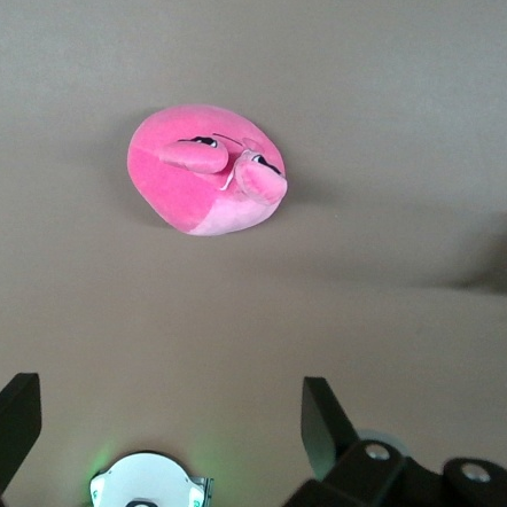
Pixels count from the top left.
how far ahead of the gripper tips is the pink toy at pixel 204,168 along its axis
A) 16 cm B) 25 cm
B) 25 cm
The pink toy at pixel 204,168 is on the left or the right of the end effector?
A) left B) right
B) right
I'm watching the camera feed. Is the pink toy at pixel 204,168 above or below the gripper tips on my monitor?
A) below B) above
B) above
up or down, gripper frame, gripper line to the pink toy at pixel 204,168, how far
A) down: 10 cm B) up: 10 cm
B) up: 10 cm
